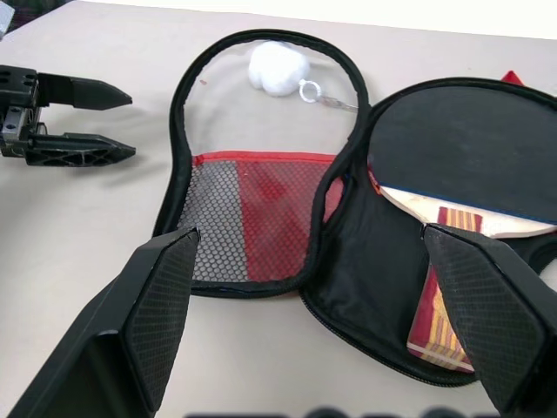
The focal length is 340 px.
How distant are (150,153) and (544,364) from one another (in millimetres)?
333

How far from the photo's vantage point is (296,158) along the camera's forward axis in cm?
28.2

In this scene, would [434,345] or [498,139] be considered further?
[498,139]

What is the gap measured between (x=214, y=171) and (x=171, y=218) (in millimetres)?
53

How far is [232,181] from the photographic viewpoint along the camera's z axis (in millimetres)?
274

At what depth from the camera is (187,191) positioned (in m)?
0.276

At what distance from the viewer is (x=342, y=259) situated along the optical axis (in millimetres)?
229

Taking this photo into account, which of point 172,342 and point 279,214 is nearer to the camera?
point 172,342

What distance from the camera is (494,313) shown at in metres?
0.072

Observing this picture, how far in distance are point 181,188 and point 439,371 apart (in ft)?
0.694

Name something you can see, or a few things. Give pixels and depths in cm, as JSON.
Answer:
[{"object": "table tennis paddle", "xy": [461, 144], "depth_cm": 28.2}]

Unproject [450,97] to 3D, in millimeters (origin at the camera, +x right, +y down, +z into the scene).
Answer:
(166, -104, 321)

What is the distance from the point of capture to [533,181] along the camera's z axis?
25.1cm

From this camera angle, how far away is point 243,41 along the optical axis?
35.3 cm

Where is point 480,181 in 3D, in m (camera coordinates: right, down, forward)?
(0.154, -0.021, 0.255)

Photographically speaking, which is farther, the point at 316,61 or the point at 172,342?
the point at 316,61

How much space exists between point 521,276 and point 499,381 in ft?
0.073

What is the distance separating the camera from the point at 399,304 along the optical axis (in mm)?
208
